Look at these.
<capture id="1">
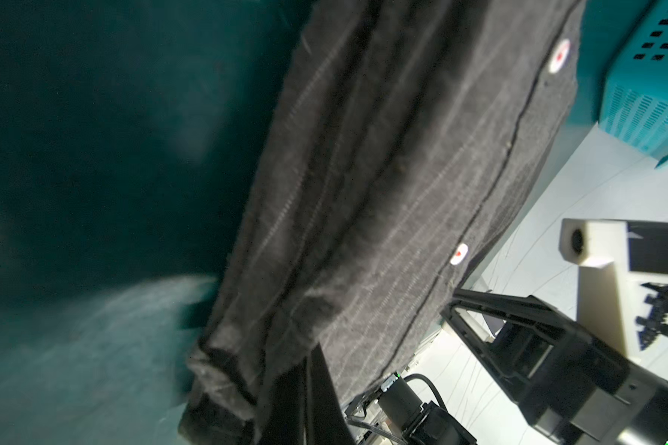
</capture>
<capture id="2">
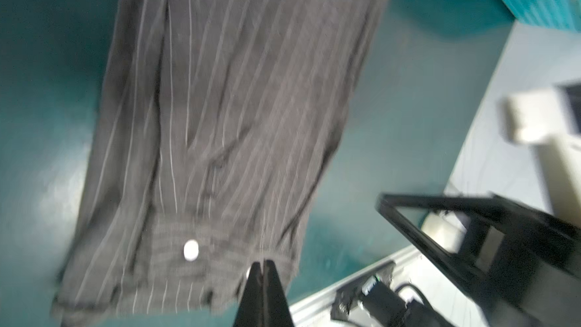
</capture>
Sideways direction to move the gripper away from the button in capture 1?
Left
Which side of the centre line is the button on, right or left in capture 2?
Left
